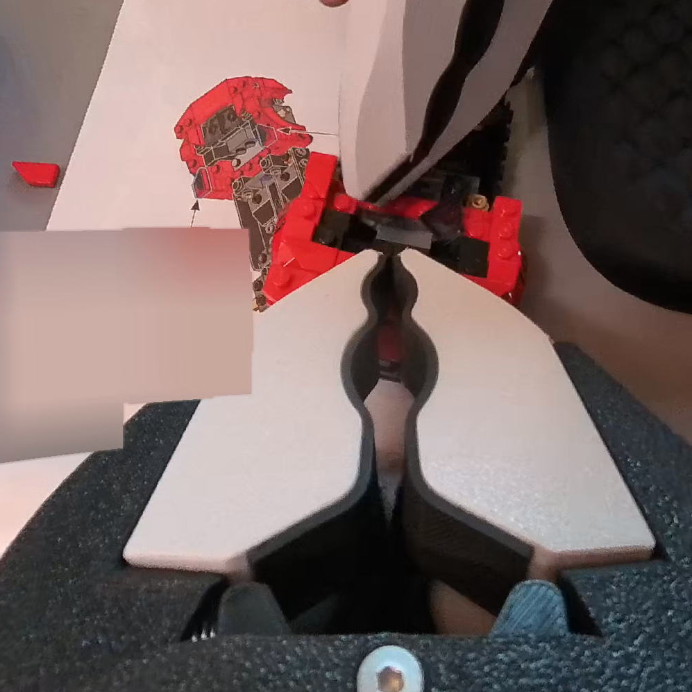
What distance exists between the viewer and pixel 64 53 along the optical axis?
0.695 feet

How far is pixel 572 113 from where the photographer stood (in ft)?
0.609

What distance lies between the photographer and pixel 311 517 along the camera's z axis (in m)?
0.071

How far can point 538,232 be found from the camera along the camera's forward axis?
0.606 ft

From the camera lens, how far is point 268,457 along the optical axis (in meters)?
0.079

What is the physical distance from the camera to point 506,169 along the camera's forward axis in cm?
19.3

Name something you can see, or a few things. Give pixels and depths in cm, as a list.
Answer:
- instruction sheet [194,47]: 21.1 cm
